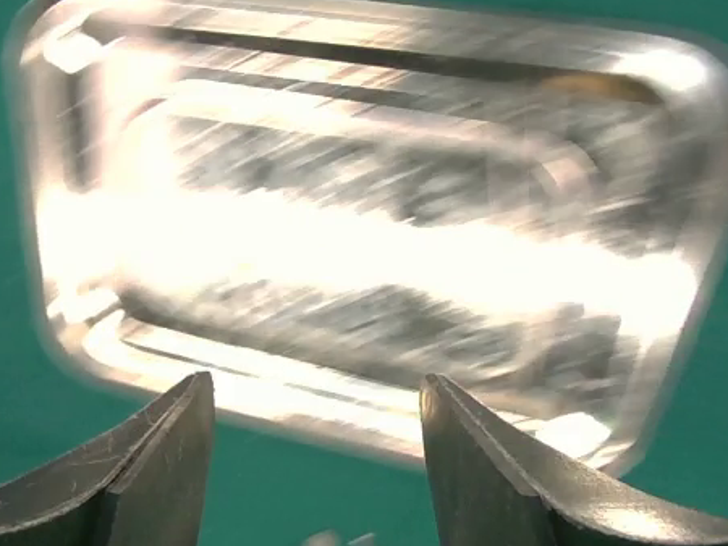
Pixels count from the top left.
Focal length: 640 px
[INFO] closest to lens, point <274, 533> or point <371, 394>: point <371, 394>
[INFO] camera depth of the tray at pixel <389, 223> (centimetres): 23.2
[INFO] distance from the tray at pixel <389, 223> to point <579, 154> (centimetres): 6.7
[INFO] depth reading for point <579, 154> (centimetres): 20.8
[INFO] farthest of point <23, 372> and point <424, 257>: point <23, 372>
